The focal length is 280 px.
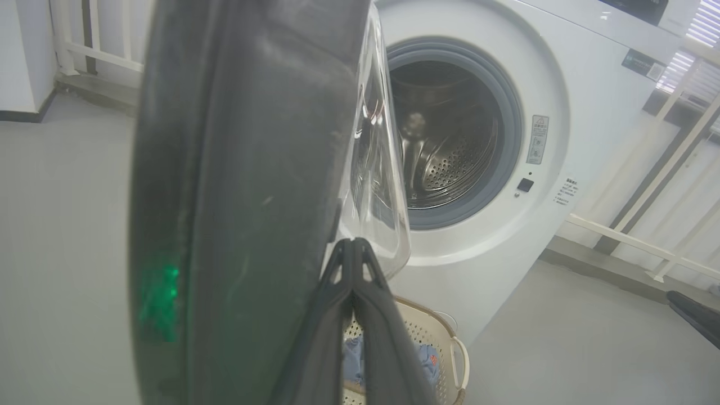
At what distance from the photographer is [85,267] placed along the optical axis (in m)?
0.612

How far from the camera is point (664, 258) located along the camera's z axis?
1396mm

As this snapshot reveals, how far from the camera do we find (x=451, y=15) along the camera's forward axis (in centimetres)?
41.0

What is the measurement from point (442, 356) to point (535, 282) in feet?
2.700

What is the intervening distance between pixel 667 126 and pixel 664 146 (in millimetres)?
93

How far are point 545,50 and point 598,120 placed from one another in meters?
0.142

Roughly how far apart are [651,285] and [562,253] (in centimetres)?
49.1

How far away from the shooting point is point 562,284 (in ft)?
4.016

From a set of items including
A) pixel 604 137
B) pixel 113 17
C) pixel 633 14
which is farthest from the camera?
pixel 113 17

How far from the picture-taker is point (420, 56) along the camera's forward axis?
441mm

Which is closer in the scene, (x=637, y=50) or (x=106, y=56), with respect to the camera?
(x=637, y=50)

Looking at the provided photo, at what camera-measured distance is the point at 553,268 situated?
1337mm

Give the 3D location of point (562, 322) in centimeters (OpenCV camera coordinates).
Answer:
(72.8, 37.6, 97.8)

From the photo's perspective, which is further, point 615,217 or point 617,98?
point 615,217

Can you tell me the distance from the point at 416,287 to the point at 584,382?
619mm

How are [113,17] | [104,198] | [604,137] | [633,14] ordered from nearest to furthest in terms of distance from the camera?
[633,14], [604,137], [104,198], [113,17]

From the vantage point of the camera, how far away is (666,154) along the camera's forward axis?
1252mm

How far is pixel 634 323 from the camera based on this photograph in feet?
3.686

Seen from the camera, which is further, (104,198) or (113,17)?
(113,17)

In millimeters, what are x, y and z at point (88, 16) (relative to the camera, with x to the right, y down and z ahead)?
(-1418, -1059, 1328)

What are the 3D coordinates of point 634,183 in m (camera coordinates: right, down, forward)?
(1.375, -0.179, 1.334)

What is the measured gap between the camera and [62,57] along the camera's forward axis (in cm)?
140.4

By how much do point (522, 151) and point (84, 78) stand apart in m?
2.211
